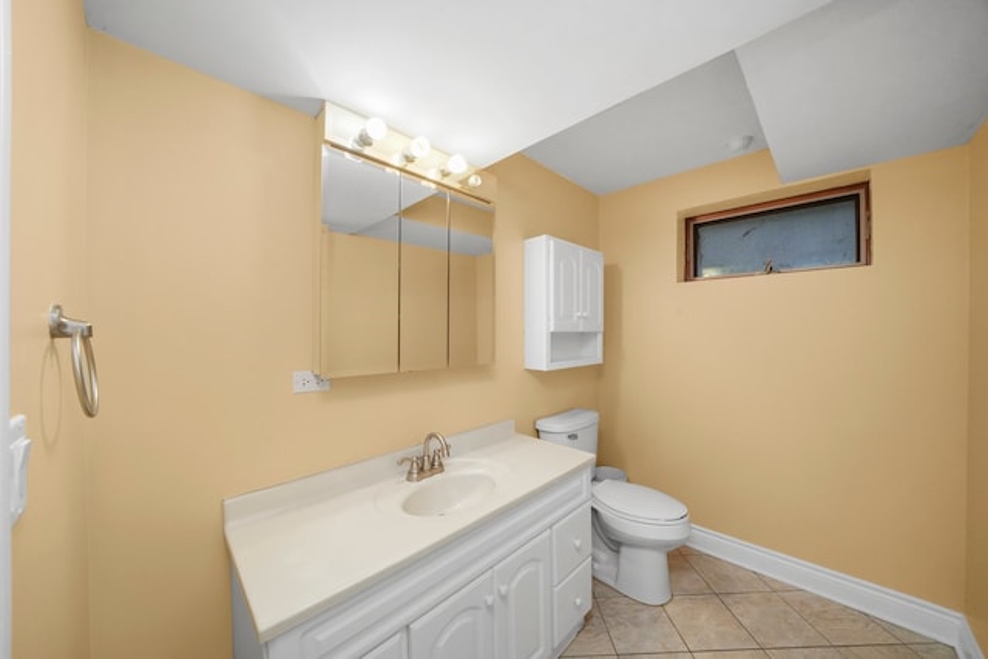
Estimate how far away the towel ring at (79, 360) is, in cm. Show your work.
Edges: (52, 306), (98, 411)
Physical size: about 21.4 cm
Size in the image = sqrt((98 - 52)^2 + (411 - 306)^2) = 115 px
Focal length: about 350 px
Depth = focal length * physical size / size in the image = 350 * 21.4 / 115 = 65.1 cm
